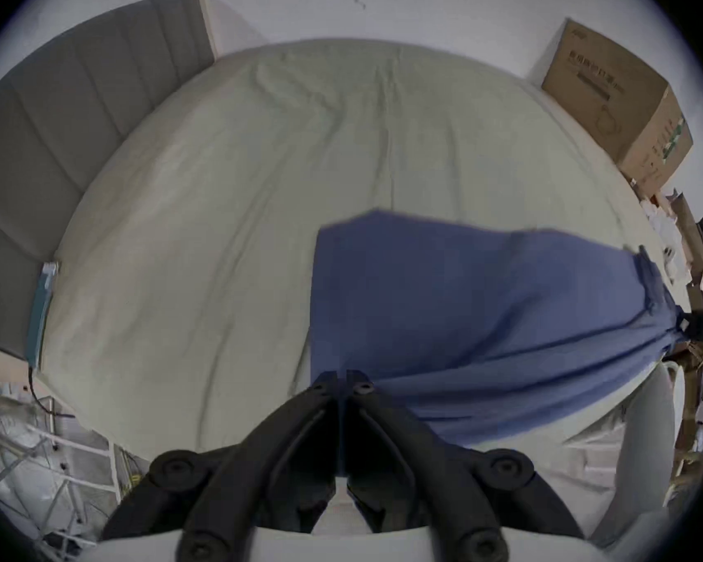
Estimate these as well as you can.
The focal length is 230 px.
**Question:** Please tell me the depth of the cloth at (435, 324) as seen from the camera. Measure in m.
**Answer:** 0.162m

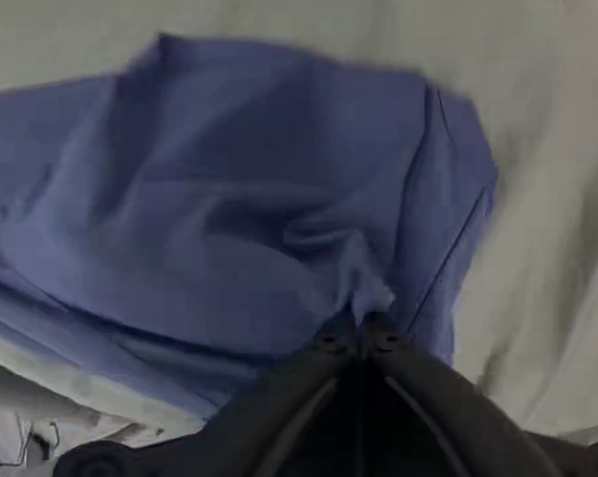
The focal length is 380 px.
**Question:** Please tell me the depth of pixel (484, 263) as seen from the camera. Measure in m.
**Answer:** 0.157m

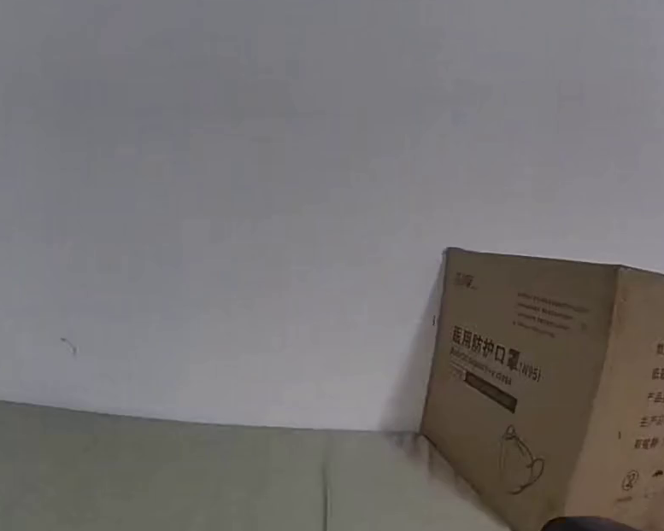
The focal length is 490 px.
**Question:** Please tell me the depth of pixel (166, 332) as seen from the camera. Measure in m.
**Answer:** 1.093m

